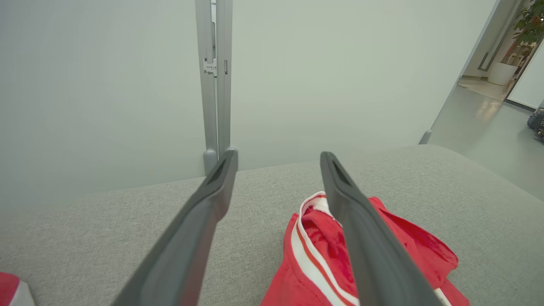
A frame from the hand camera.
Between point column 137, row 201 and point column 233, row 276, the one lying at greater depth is point column 137, row 201.
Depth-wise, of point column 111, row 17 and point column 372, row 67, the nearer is point column 111, row 17.
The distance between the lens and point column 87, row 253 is 215 mm.
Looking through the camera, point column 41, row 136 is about 460 mm away.
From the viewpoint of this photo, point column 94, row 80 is 447 mm away.
